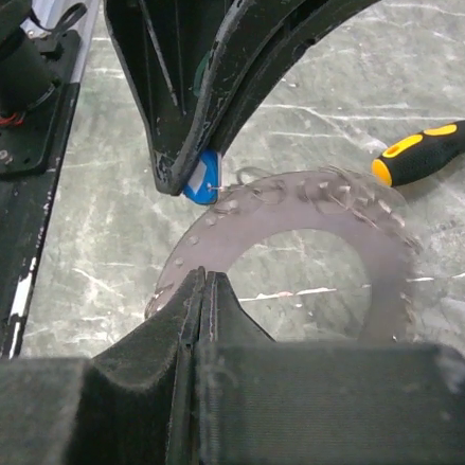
Input: In order to align with the yellow-and-black screwdriver, should the arm translate left or right?
A. left
B. right
Output: B
Input: What's the approach distance from the fingertips to the yellow-and-black screwdriver?
A. 14.3 centimetres
B. 28.2 centimetres
Output: A
Input: whats the distance to the blue tag at (x=200, y=190) from the gripper fingers
A. 9.7 centimetres
B. 4.8 centimetres
C. 2.3 centimetres
Output: B
